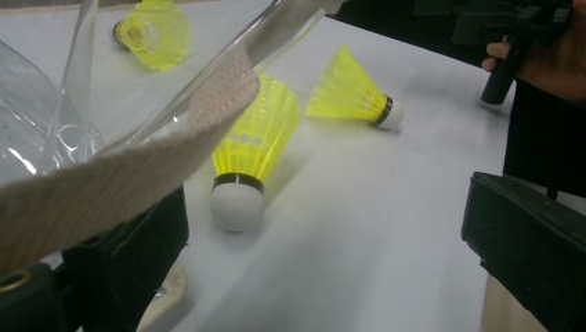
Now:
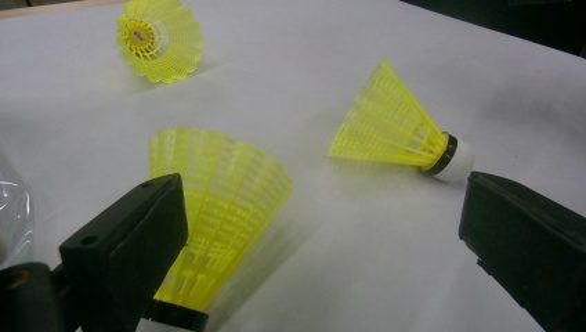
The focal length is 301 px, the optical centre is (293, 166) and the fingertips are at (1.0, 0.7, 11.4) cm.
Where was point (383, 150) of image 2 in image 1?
[344, 109]
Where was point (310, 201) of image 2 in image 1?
[301, 142]
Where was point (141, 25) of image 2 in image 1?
[132, 25]
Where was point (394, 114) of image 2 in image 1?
[350, 85]
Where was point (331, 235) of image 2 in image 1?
[321, 160]
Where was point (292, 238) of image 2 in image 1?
[296, 162]
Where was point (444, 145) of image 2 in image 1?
[384, 103]
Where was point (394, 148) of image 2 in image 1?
[352, 107]
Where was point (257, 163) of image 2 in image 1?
[285, 95]
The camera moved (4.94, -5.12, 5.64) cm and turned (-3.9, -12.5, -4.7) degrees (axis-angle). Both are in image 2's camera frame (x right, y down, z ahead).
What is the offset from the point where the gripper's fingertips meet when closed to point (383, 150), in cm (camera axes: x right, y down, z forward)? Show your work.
Match in image 1: (344, 109)
Lens distortion: small
Without the rotation = (344, 109) rotated by (3.9, 12.5, 4.7) degrees = (423, 90)
Shift in y = 90 − 150 = -60 px
Pixels from centre = 90 − 166 = -76 px
Depth = (focal length × move down − pixels from centre × move ahead) ÷ shift = (301 × (-5.12) − (-76) × 5.64) ÷ (-60) = (-1541.12 − (-428.64)) ÷ (-60) = -1112.48 ÷ (-60) = 18.5 cm
Right of the camera = (x − centre x) × depth ÷ focal length = (383 − 293) × 18.5 ÷ 301 = 5.5 cm
Down from the camera = (y − centre y) × depth ÷ focal length = (150 − 166) × 18.5 ÷ 301 = -1.0 cm
Offset = (right, down, depth) − fingertips = (5.5, -1.0, 18.5) − (1.0, 0.7, 11.4) = (4.5, -1.7, 7.1) cm
If I closed now, would that point be between the fingertips? no
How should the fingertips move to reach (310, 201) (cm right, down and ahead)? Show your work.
Match in image 1: (301, 142)
Lens distortion: small
Without the rotation = (301, 142) rotated by (3.9, 12.5, 4.7) degrees = (371, 124)
Shift in y = 124 − 201 = -77 px
Pixels from centre = 124 − 166 = -42 px
Depth = (focal length × move down − pixels from centre × move ahead) ÷ shift = (301 × (-5.12) − (-42) × 5.64) ÷ (-77) = (-1541.12 − (-236.88)) ÷ (-77) = -1304.24 ÷ (-77) = 16.9 cm
Right of the camera = (x − centre x) × depth ÷ focal length = (310 − 293) × 16.9 ÷ 301 = 1.0 cm
Down from the camera = (y − centre y) × depth ÷ focal length = (201 − 166) × 16.9 ÷ 301 = 2.0 cm
Offset = (right, down, depth) − fingertips = (1.0, 2.0, 16.9) − (1.0, 0.7, 11.4) = (0.0, 1.3, 5.5) cm
If I closed now, would that point be between the fingertips? no
